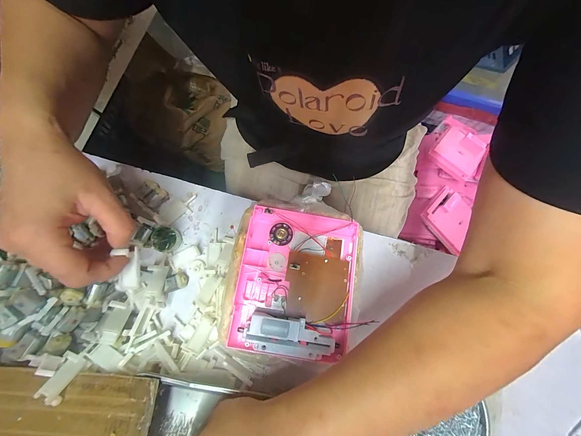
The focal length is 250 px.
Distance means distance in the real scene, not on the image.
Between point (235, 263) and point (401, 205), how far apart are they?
316 millimetres

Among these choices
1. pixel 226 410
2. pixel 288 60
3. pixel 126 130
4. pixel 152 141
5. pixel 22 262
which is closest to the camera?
pixel 288 60

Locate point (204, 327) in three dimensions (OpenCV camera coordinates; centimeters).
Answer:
(-10.4, 13.2, 30.2)

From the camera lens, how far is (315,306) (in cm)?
28.6

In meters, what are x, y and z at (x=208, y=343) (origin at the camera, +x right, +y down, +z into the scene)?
(-0.098, 0.150, 0.296)

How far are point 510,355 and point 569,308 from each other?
4.5 centimetres

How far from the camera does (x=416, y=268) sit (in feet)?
1.127

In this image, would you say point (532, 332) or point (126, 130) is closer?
point (532, 332)

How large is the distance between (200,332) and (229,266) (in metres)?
0.084

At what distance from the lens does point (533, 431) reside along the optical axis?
298 millimetres

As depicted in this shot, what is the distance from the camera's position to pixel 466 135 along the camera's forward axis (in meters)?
0.746

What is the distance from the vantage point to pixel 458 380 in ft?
0.541

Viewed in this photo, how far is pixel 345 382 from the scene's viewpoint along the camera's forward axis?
7.30 inches

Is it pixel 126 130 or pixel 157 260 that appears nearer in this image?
pixel 157 260

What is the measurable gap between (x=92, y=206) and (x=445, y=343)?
0.280 m

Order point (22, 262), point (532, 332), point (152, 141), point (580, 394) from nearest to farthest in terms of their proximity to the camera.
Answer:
1. point (532, 332)
2. point (22, 262)
3. point (580, 394)
4. point (152, 141)

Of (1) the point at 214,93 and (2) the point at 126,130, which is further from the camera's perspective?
(1) the point at 214,93

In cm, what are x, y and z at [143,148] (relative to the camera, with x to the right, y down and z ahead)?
(-49.3, -23.4, 83.4)

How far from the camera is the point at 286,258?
0.307 m

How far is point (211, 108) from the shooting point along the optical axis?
36.34 inches

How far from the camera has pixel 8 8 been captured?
0.248 metres

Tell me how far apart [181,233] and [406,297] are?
316 mm

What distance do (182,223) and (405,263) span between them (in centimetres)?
31.1
